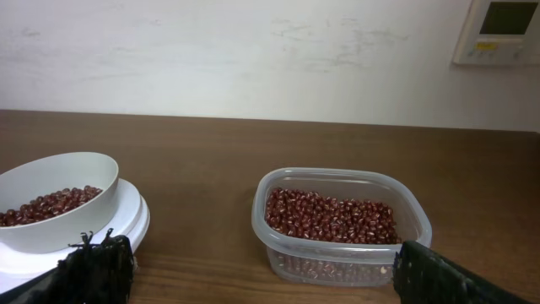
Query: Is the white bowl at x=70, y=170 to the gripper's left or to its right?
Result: Left
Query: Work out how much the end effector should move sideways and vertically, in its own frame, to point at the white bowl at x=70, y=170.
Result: Left by 23.3 centimetres / down by 8.1 centimetres
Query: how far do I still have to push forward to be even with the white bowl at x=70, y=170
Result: 20.8 centimetres
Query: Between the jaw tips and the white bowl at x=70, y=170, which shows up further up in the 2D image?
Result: The white bowl at x=70, y=170
